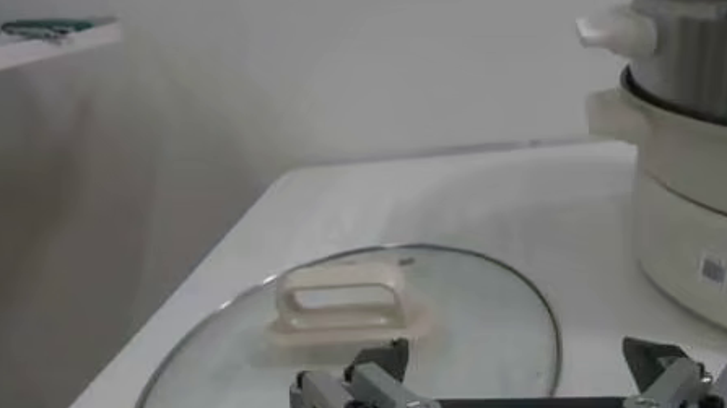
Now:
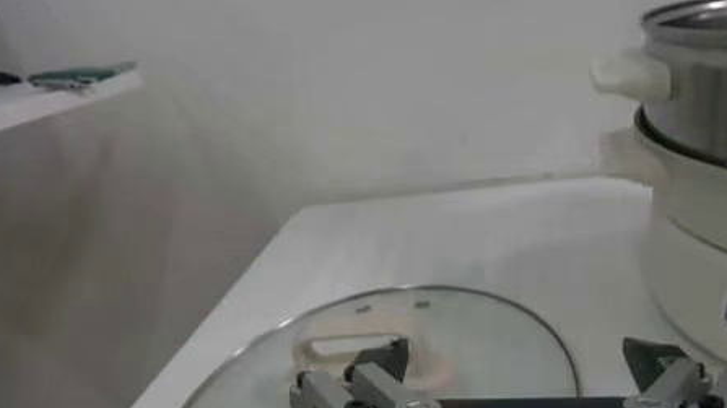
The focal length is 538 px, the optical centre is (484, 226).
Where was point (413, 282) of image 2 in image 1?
[398, 240]
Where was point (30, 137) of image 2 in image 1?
[4, 92]
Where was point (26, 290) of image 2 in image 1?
[4, 250]
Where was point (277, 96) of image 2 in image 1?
[261, 55]
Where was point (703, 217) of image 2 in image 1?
[686, 172]
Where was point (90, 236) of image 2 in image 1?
[69, 196]
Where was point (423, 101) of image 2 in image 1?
[410, 63]
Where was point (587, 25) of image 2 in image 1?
out of view
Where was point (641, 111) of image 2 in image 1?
[628, 70]
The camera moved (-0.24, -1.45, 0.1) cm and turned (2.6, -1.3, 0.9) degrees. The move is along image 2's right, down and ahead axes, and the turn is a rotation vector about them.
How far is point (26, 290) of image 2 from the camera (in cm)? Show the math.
Same point in image 1: (4, 250)
Lens distortion: small
With the camera's turn undone = (4, 250) rotated by (-2.6, 1.3, -0.9) degrees = (25, 281)
Disparity in y = 281 - 290 = -9 px, too small to triangulate
Estimated depth ≈ 82.4 cm
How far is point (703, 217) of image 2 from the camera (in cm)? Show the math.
Same point in image 1: (686, 172)
Lens distortion: small
With the camera's turn undone = (686, 172) rotated by (-2.6, 1.3, -0.9) degrees = (699, 193)
Disparity in y = 193 - 217 = -24 px
Pixels from centre = 193 - 226 = -33 px
Depth = (focal length · move down - pixels from centre · move ahead) / disparity = (538 · (-1.45) - (-33) · 0.1) / (-24) = (-780.1 - (-3.3)) / (-24) = -776.8 / (-24) = 32.4 cm
